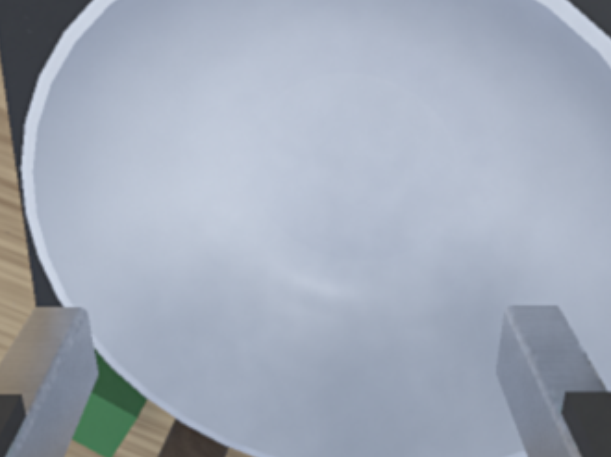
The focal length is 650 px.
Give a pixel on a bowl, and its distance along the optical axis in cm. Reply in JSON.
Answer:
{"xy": [350, 191], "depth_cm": 19.6}

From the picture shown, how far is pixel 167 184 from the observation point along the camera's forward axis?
0.643ft

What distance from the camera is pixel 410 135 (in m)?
0.181

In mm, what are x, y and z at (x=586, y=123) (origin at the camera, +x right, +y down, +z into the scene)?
(65, -24, 148)

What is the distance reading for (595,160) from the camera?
0.153 meters

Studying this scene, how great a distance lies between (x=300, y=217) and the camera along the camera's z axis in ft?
0.672

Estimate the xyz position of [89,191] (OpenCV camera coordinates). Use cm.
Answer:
(-6.0, -1.1, 18.1)

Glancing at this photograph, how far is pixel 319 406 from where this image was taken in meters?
0.211

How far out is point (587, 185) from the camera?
160 mm

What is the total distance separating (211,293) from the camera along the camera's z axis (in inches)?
8.35

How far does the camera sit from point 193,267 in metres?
0.209
